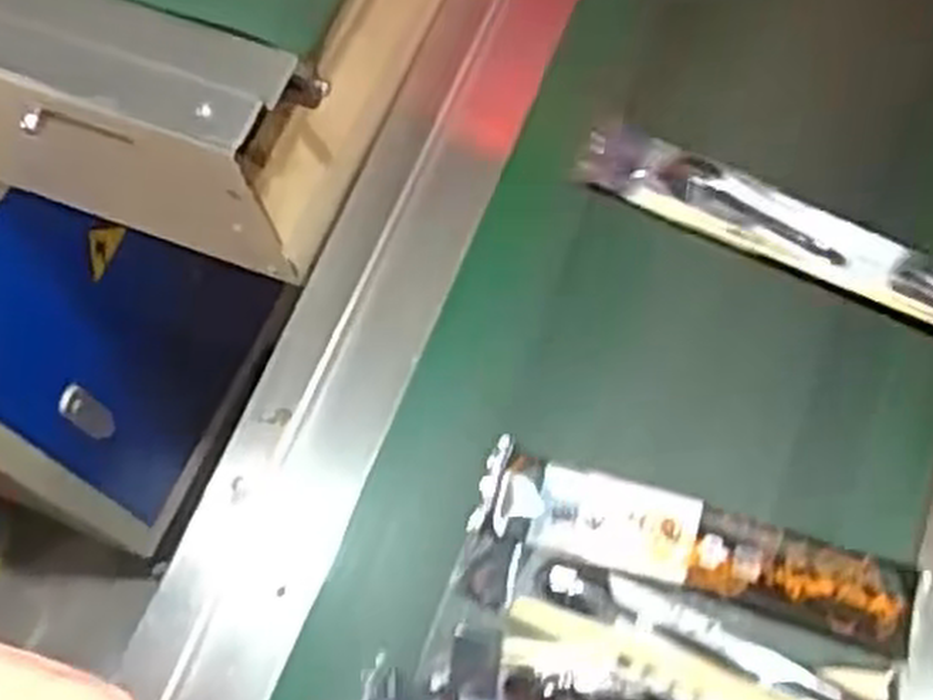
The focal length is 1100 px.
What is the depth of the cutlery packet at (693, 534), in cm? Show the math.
Edge pixels: (477, 482), (912, 623)
True span ~ 24.2 cm
Span in pixels = sqrt((912 - 477)**2 + (623 - 482)**2) = 457 px
Depth = focal length * true span / span in pixels = 1100 * 24.2 / 457 = 58.2 cm
